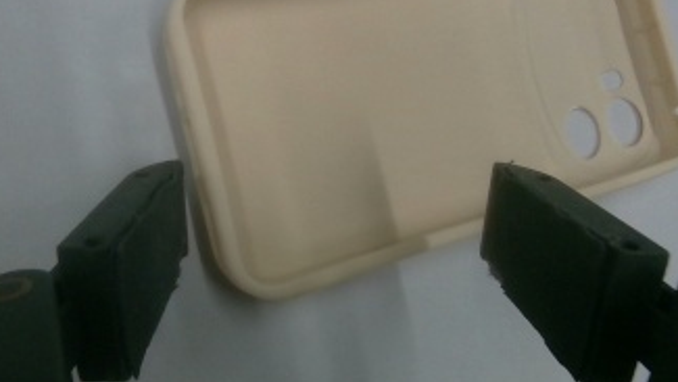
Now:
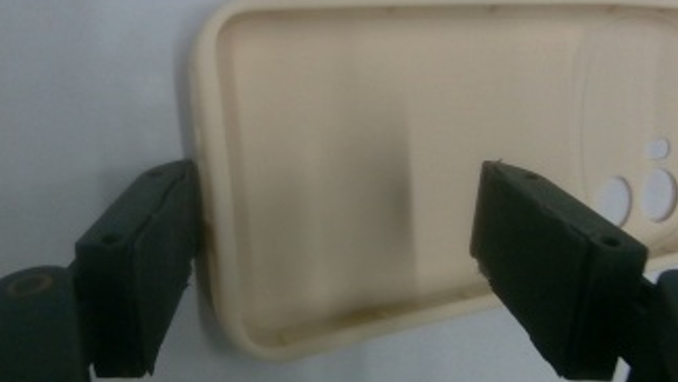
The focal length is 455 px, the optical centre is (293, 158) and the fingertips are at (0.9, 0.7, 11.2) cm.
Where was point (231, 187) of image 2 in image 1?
[219, 159]
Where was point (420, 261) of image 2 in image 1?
[395, 205]
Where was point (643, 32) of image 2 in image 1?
out of view
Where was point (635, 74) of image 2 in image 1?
[570, 14]
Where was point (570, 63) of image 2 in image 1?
[508, 12]
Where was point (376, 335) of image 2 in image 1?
[365, 268]
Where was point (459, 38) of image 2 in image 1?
[401, 0]
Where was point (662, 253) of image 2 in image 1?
[638, 169]
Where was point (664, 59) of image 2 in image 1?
[593, 0]
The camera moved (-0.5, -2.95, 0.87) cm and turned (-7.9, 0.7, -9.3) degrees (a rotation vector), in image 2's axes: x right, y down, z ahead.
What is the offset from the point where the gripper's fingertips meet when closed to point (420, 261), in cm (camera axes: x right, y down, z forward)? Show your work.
Match in image 1: (395, 205)
Lens distortion: small
Corrected for the turn = (395, 205) rotated by (7.9, -0.7, 9.3) degrees = (385, 158)
Shift in y = 158 − 261 = -103 px
Pixels from centre = 158 − 158 = 0 px
Depth = (focal length × move down − pixels from centre × move ahead) / shift = (455 × (-2.95) − 0 × 0.87) / (-103) = (-1342.25 − 0) / (-103) = -1342.25 / (-103) = 13.0 cm
Right of the camera = (x − centre x) × depth / focal length = (420 − 293) × 13.0 / 455 = 3.6 cm
Down from the camera = (y − centre y) × depth / focal length = (261 − 158) × 13.0 / 455 = 2.9 cm
Offset = (right, down, depth) − fingertips = (3.6, 2.9, 13.0) − (0.9, 0.7, 11.2) = (2.7, 2.2, 1.8) cm
Would the fingertips close on that exact spot? no
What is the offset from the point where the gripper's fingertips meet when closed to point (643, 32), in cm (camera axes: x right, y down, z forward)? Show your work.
Match in image 1: out of view, so can't triangulate
Depth ≈ 14.6 cm
Right of the camera ≈ 11.4 cm
Down from the camera ≈ -4.1 cm
Offset = (right, down, depth) − fingertips = (11.4, -4.1, 14.6) − (0.9, 0.7, 11.2) = (10.5, -4.8, 3.4) cm
Would the fingertips close on that exact spot? no
